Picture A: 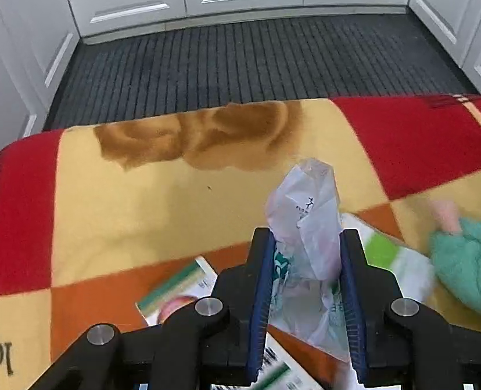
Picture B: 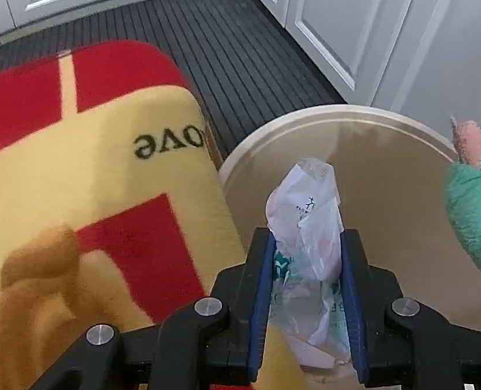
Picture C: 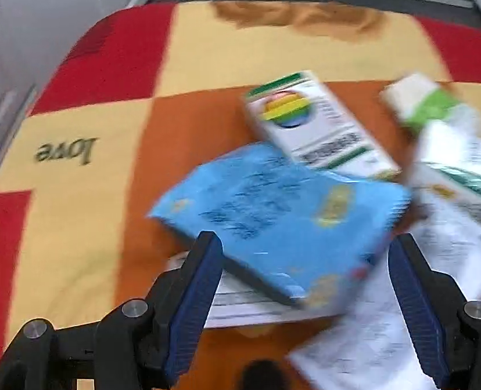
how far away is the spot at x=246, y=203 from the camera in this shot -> 17.7cm
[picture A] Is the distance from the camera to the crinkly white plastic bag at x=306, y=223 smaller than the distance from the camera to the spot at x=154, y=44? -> Yes
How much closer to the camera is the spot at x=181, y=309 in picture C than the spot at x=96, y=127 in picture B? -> 12.9cm
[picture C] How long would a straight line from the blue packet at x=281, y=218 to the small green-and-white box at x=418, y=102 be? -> 14.6cm
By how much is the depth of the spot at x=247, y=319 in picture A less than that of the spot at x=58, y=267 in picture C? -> 13.0cm
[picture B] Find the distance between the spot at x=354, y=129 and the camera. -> 32.7cm
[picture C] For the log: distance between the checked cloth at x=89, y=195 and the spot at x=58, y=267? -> 5.6cm
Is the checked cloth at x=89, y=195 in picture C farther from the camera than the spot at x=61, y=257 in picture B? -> Yes
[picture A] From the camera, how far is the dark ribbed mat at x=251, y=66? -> 114.4cm
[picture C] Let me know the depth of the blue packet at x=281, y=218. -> 16.9cm
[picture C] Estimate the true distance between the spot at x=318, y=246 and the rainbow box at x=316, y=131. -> 8.4cm
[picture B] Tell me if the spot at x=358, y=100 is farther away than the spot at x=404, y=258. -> Yes
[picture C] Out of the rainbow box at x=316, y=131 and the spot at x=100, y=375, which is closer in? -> The spot at x=100, y=375
